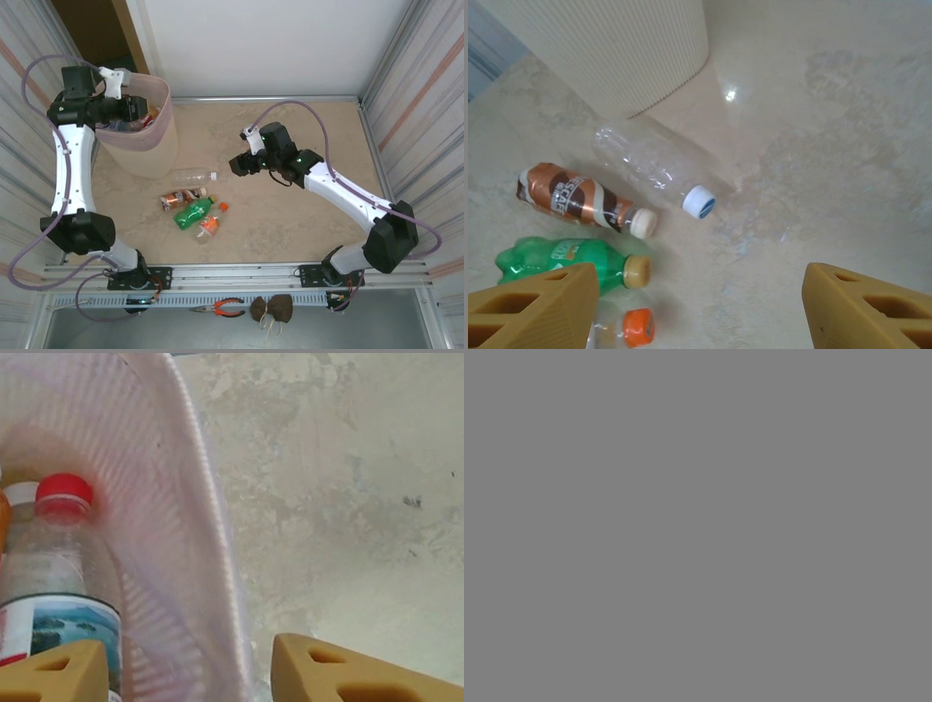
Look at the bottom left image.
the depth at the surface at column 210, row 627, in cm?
15.8
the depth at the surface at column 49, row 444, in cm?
26.4
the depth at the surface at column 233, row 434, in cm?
56.8
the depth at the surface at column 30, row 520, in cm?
25.4
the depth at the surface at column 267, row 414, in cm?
60.0
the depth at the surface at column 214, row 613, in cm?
15.7
